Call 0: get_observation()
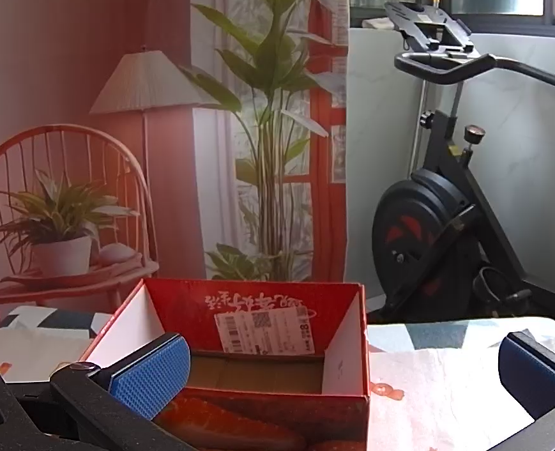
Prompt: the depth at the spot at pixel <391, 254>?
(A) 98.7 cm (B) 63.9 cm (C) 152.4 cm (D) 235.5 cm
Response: (C) 152.4 cm

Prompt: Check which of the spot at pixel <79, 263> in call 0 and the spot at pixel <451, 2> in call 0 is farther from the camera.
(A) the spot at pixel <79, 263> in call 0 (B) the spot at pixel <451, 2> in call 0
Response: (B) the spot at pixel <451, 2> in call 0

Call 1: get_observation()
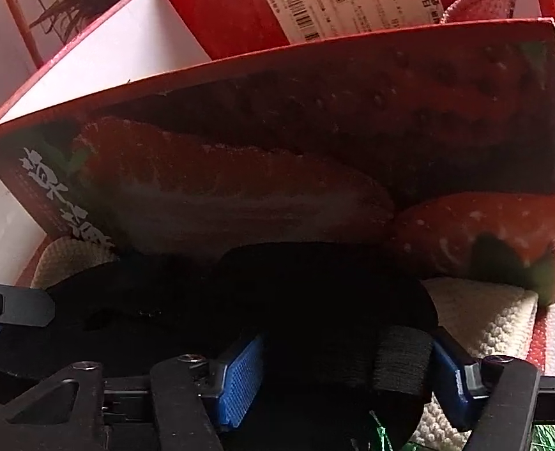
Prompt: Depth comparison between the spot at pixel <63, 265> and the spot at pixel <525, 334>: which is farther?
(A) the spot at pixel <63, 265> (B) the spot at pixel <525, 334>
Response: (A) the spot at pixel <63, 265>

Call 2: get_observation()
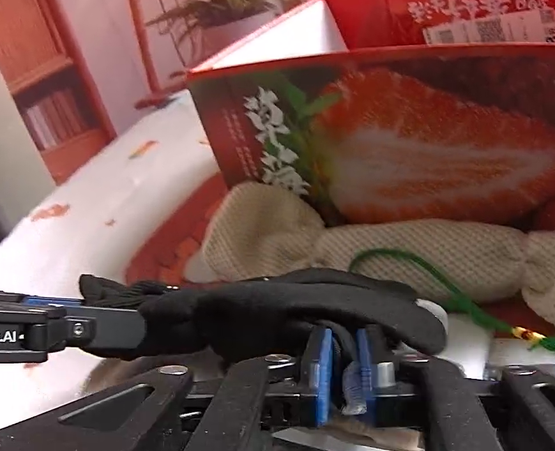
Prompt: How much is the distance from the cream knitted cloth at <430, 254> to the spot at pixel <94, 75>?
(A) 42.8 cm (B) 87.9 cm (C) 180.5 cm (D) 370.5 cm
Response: (B) 87.9 cm

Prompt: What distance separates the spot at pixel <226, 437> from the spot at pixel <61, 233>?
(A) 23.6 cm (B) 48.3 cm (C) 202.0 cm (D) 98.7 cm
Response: (B) 48.3 cm

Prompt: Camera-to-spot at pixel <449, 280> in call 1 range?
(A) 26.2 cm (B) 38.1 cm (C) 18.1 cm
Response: (C) 18.1 cm

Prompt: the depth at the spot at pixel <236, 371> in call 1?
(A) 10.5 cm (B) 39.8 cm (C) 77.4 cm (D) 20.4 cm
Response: (A) 10.5 cm

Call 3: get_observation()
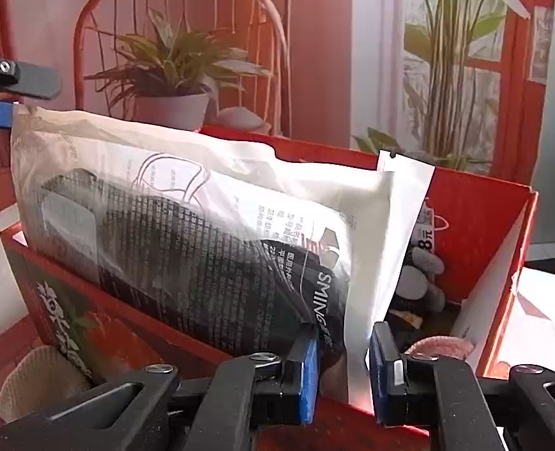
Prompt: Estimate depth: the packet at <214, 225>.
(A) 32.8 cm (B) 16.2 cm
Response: (B) 16.2 cm

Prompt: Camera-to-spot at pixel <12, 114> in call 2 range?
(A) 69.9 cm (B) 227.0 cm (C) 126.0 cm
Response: (C) 126.0 cm

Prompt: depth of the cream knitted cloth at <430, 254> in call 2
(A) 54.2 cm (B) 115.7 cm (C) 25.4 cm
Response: (C) 25.4 cm

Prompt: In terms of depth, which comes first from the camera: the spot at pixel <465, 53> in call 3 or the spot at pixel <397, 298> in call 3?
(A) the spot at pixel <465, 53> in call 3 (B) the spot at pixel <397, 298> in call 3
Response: (B) the spot at pixel <397, 298> in call 3

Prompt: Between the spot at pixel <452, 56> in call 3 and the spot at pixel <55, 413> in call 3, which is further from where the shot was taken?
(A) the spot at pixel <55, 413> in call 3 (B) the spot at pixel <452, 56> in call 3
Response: (B) the spot at pixel <452, 56> in call 3

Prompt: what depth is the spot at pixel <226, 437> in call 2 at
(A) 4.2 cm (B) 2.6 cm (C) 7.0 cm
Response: (C) 7.0 cm

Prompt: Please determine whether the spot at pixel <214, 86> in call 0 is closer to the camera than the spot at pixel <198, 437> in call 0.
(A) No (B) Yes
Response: (A) No

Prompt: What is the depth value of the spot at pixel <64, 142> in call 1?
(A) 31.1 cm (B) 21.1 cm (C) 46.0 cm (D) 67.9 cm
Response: (B) 21.1 cm

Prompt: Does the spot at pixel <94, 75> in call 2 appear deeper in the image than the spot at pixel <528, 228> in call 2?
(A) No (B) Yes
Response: (B) Yes

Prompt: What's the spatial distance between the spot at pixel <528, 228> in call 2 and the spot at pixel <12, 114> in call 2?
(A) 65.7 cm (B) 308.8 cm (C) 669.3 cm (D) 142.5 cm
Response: (D) 142.5 cm

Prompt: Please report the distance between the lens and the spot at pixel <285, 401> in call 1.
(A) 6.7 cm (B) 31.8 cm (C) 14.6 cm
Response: (C) 14.6 cm

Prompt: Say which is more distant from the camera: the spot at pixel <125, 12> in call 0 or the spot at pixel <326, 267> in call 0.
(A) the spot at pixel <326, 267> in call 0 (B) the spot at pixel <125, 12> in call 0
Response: (A) the spot at pixel <326, 267> in call 0

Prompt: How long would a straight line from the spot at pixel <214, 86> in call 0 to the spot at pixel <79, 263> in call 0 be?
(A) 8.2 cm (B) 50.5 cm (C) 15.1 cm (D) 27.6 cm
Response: (B) 50.5 cm

